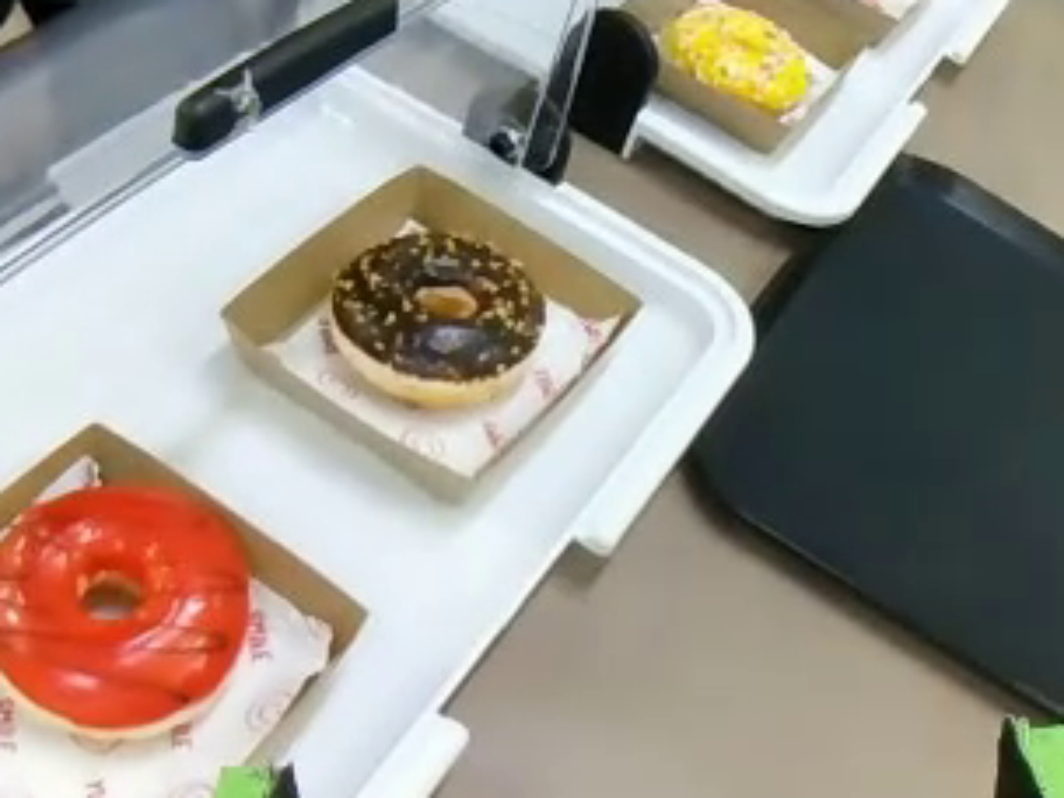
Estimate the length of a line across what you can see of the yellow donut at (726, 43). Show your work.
Physical size ≈ 9.0 cm
Edge pixels: (670, 25), (806, 79)
Size in pixels = √((806 - 670)² + (79 - 25)²) = 146 px
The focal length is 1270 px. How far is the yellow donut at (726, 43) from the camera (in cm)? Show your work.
Distance = focal length × physical size / size in pixels = 1270 × 9.0 / 146 = 78.3 cm
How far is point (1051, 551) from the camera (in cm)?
59.5
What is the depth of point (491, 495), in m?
0.521
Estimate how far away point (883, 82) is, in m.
0.821
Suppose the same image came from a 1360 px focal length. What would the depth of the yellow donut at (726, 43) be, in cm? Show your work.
Distance = focal length × physical size / size in pixels = 1360 × 9.0 / 146 = 83.8 cm
